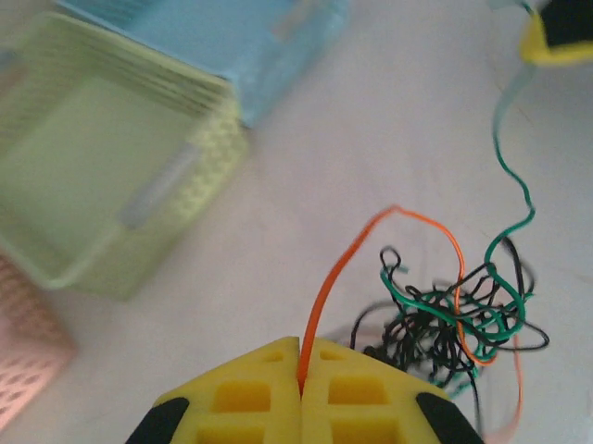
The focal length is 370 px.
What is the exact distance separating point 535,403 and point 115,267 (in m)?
0.321

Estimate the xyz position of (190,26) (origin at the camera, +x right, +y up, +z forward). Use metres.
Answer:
(-0.146, 0.267, 0.493)

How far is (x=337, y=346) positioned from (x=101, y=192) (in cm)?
37.9

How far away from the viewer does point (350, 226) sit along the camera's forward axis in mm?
325

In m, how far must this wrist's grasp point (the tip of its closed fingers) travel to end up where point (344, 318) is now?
0.205

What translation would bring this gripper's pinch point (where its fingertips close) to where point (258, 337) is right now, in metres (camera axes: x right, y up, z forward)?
(-0.033, -0.059, 0.202)

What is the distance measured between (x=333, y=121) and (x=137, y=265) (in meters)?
0.237

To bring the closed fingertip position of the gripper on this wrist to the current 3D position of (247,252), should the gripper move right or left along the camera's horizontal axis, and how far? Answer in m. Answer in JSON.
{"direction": "left", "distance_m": 0.046}

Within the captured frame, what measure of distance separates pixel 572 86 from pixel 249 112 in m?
0.316

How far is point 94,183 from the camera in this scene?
0.395 m

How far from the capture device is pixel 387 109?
377 mm

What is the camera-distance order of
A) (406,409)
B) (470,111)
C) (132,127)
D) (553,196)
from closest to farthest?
(406,409) < (553,196) < (470,111) < (132,127)

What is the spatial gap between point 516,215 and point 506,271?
5.2 centimetres

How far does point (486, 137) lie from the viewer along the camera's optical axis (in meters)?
0.342

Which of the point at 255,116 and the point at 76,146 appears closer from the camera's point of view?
the point at 255,116

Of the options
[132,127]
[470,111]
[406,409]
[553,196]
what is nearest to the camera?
[406,409]

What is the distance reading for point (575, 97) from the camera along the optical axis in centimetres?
34.4

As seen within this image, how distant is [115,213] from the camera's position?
1.219 ft

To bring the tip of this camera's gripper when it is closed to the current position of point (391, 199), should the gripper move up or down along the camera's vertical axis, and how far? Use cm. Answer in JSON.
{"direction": "up", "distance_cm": 5.5}

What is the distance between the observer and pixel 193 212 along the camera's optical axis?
34.9 cm

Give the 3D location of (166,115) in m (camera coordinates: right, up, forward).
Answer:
(-0.151, 0.123, 0.420)

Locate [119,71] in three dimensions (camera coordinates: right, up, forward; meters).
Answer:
(-0.206, 0.174, 0.418)

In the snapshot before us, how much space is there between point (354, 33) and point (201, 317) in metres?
0.366

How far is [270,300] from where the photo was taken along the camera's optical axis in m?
0.307

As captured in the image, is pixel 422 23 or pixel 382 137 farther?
pixel 422 23

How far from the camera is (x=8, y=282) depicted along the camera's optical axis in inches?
12.03

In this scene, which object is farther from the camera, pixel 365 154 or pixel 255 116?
pixel 255 116
